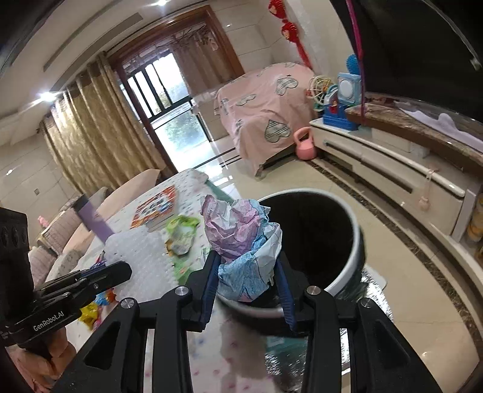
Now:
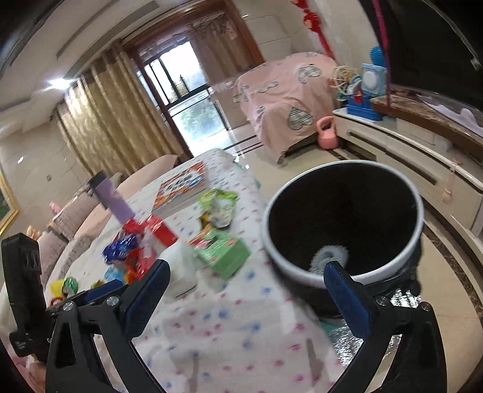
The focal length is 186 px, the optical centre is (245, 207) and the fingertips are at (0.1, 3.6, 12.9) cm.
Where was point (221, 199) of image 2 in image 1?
[184, 226]
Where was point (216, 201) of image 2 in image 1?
[179, 229]
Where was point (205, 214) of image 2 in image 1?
[168, 242]
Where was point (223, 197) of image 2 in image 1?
[186, 224]
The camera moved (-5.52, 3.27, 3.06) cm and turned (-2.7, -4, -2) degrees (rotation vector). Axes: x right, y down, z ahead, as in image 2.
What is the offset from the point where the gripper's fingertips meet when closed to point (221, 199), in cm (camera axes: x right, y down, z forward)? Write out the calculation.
Match in image 1: (184, 226)
Lens distortion: too large to triangulate
Depth by eye ≈ 34.6 cm
Right of the camera ≈ -4.6 cm
Down from the camera ≈ -1.6 cm
Offset = (right, down, depth) − fingertips = (-4.6, -1.6, 34.6) − (0.1, 3.6, 12.9) = (-4.7, -5.2, 21.7) cm
Between the fingers? no
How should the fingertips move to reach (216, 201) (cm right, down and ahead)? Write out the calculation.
Match in image 1: (179, 229)
Lens distortion: too large to triangulate
Depth by eye ≈ 33.0 cm
Right of the camera = (x − centre x) × depth / focal length = (216 − 245) × 33.0 / 186 = -5.1 cm
Down from the camera = (y − centre y) × depth / focal length = (201 − 207) × 33.0 / 186 = -1.1 cm
Offset = (right, down, depth) − fingertips = (-5.1, -1.1, 33.0) − (0.1, 3.6, 12.9) = (-5.2, -4.7, 20.1) cm
Between the fingers? no
